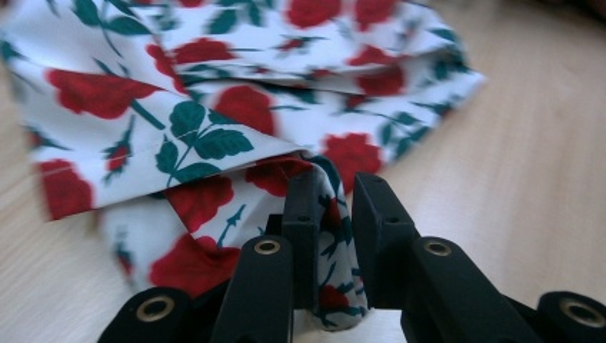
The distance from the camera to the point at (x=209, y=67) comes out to 13.4 centimeters.
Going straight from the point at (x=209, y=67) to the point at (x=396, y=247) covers 10.8 centimeters.
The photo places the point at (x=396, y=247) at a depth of 7.2 centimeters.
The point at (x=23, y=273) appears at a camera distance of 11.7 centimeters.
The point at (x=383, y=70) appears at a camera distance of 15.0 centimeters.
